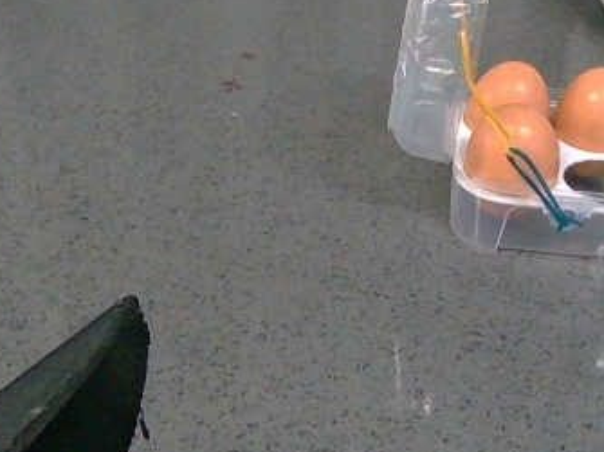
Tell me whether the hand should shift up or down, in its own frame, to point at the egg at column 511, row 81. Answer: It's down.
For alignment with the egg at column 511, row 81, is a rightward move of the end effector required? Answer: yes
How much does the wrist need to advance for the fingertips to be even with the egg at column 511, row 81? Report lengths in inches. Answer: Still 9.7 inches.
